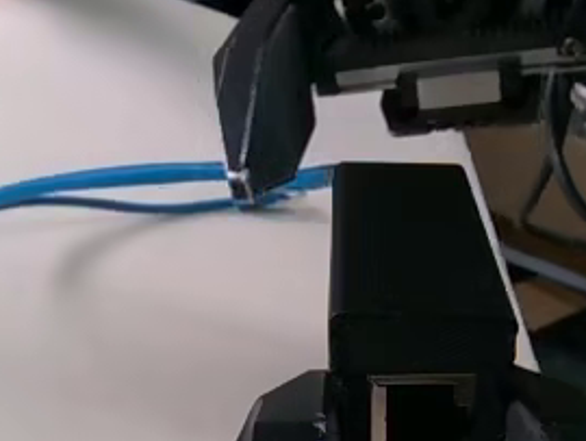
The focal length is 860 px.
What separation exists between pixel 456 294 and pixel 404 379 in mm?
12

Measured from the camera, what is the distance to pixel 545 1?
0.631 ft

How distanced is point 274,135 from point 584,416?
105 mm

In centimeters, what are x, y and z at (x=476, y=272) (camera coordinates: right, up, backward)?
(2.2, -0.6, -10.1)

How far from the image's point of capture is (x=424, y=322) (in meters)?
0.092

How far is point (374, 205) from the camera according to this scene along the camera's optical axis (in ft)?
0.401

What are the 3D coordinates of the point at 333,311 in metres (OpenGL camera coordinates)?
(0.004, -0.010, -0.092)

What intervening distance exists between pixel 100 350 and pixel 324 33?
188 millimetres

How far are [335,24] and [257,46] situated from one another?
0.125 ft

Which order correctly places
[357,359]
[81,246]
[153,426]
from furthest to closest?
[81,246]
[153,426]
[357,359]

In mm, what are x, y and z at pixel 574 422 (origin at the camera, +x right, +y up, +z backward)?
(26, -19, -76)

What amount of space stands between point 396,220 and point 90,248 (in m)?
0.297

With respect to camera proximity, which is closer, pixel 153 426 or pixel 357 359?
pixel 357 359

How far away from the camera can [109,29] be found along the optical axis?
611 mm

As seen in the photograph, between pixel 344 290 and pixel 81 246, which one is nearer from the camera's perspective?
pixel 344 290

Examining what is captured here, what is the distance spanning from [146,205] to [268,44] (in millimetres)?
274

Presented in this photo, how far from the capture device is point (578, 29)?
0.621 ft

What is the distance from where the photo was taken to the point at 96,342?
1.137 ft

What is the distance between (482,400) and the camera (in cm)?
9.2

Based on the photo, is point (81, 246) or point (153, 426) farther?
point (81, 246)

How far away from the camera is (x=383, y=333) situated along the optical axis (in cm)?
9.1

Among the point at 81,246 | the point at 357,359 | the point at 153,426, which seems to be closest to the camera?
the point at 357,359

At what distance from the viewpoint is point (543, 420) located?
7.8cm
